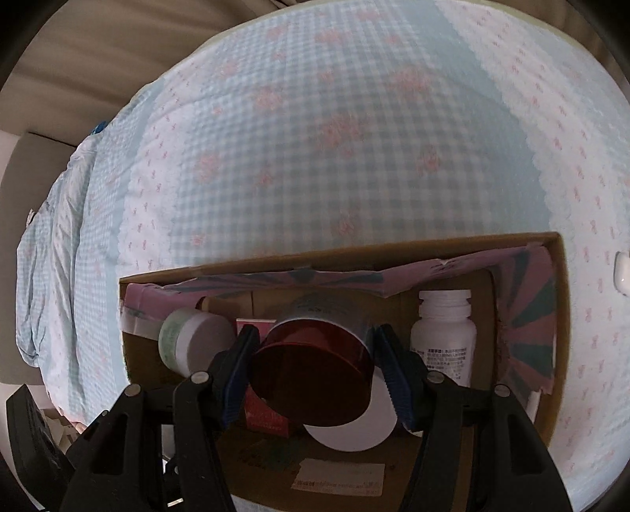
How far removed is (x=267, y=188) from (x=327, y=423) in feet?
0.64

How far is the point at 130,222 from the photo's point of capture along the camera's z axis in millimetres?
298

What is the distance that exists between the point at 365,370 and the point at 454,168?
169 mm

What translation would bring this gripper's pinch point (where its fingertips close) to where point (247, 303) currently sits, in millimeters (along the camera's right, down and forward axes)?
(-61, -4, 79)

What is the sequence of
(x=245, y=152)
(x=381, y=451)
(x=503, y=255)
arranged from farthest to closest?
(x=245, y=152) → (x=381, y=451) → (x=503, y=255)

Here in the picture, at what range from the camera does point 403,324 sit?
0.546 feet

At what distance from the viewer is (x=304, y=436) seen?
0.17 metres

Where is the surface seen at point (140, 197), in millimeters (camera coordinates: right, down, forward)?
(-274, -108, 294)

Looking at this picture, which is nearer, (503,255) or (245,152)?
(503,255)

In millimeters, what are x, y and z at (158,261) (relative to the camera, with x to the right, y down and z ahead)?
(-199, -6, 261)

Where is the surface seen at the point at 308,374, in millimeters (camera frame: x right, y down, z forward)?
(-3, 42, 88)

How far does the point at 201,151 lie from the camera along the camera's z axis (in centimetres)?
25.3

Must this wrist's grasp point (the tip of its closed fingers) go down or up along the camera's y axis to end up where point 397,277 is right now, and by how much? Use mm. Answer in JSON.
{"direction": "up", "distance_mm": 31}

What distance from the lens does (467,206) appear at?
15.8 cm

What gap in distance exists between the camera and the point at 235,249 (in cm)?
22.1

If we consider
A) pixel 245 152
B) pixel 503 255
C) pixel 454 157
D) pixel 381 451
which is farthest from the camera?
pixel 245 152

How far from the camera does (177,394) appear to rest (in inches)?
2.47

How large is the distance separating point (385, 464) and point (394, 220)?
0.18 meters

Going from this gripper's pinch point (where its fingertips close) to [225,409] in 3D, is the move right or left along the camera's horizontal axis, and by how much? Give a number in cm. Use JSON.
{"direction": "left", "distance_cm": 3.1}

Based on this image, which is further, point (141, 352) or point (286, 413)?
point (141, 352)

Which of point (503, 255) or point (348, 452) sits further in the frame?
point (348, 452)

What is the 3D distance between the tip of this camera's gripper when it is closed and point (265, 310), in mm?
85

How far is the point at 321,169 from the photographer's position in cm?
19.9

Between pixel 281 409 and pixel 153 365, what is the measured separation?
0.15m

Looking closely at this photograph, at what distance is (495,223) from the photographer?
14.9 cm

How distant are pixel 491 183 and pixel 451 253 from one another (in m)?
0.13

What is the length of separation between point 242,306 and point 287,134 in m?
0.17
